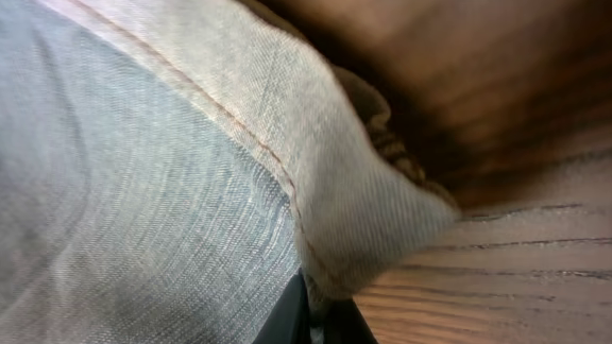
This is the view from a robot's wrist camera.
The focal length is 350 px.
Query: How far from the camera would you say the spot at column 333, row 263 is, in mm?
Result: That's 97 mm.
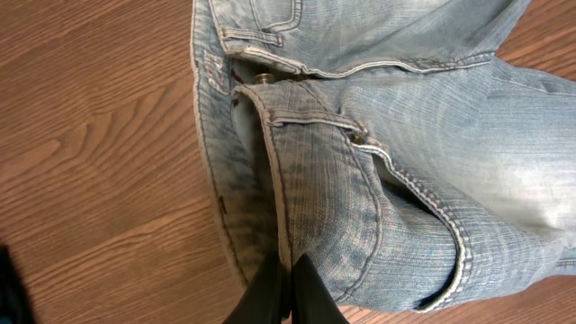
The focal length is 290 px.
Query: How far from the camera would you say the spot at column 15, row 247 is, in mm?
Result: That's 324 mm.
